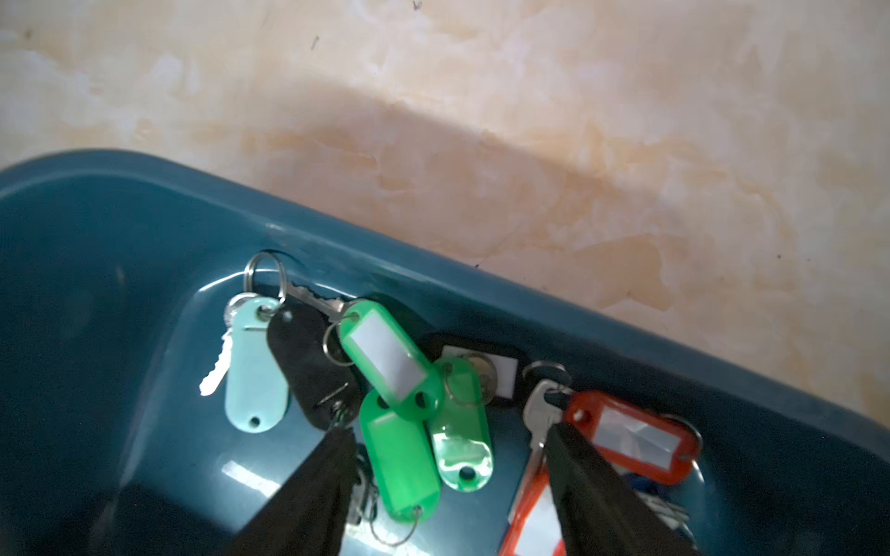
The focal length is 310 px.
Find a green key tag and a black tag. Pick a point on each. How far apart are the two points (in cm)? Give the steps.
Green key tag: pixel (381, 350), depth ≈ 11.5 cm
Black tag: pixel (298, 325), depth ≈ 12.1 cm
Difference in the image plane ≈ 3.5 cm
Depth difference = 12.1 − 11.5 = 0.6 cm
Distance = √(difference in the image plane² + depth difference²) = √(3.5² + 0.6²) = 3.6 cm
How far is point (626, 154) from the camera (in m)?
0.14
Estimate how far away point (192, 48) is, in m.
0.14
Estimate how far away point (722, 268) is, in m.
0.13
